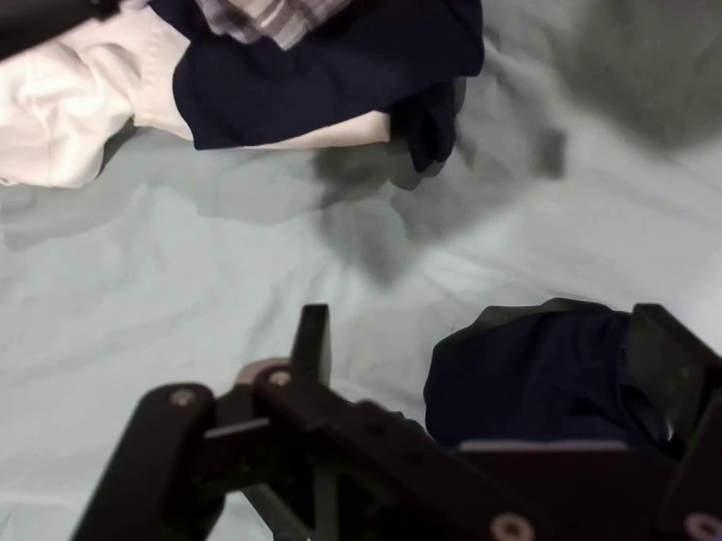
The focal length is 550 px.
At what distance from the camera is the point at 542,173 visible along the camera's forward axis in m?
0.40

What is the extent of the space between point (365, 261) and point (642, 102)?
0.23m

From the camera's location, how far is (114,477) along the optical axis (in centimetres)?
8.6

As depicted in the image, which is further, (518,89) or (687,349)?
(518,89)

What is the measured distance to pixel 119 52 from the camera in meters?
0.33

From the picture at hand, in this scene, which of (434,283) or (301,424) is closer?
(301,424)

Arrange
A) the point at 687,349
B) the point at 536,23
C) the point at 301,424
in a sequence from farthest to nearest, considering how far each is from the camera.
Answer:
the point at 536,23
the point at 687,349
the point at 301,424

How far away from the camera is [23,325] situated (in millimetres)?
425

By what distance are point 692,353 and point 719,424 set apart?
3.5 cm

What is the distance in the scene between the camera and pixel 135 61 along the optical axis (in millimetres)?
327

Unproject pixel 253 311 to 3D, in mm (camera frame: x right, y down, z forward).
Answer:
(-82, 31, 422)

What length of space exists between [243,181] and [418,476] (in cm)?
35.3

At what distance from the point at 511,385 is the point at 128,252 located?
300mm

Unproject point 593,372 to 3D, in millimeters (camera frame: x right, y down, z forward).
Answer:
(167, 73, 392)

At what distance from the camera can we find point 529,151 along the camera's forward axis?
399 millimetres

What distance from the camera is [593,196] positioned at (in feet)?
1.32

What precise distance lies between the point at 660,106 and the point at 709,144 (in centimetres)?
4.7

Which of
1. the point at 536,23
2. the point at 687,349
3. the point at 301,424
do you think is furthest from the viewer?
the point at 536,23

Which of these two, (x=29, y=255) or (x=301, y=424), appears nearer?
(x=301, y=424)

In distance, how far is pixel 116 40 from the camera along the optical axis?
32.7cm

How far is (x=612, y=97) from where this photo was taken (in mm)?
391

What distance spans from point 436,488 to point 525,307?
0.36 metres

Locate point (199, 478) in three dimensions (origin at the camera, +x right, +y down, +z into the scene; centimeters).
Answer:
(-2.9, 3.7, 10.0)
